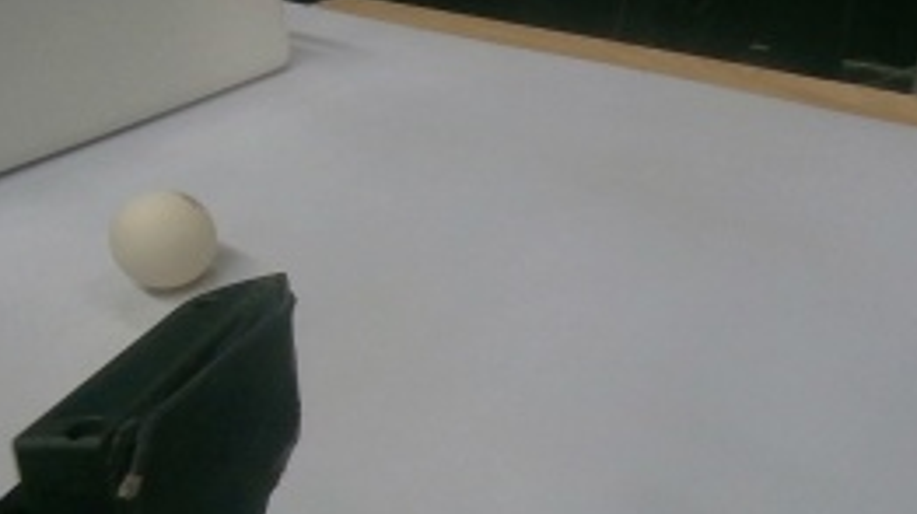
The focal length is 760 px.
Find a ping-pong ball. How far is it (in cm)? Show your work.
Location: (166, 243)
Edges: (162, 194), (162, 288)
Size in pixels = 288 - 194 = 94 px
Actual size ≈ 3.7 cm
Depth = focal length · actual size / size in pixels = 760 · 3.7 / 94 = 29.9 cm
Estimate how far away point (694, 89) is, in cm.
46.8
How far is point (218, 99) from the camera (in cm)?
48.4
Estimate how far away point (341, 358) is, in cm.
27.4
